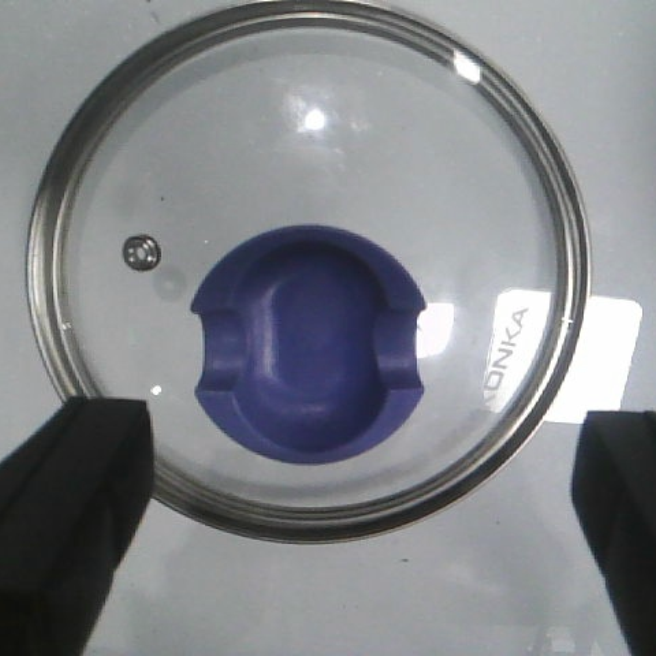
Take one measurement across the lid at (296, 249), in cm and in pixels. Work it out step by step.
Physical size ≈ 17.6 cm
Edges: (122, 65), (500, 465)
Apparent size = √((500 − 122)² + (465 − 65)²) = 550 px
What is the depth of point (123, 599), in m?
0.241
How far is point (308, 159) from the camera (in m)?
0.208
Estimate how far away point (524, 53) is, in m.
0.206
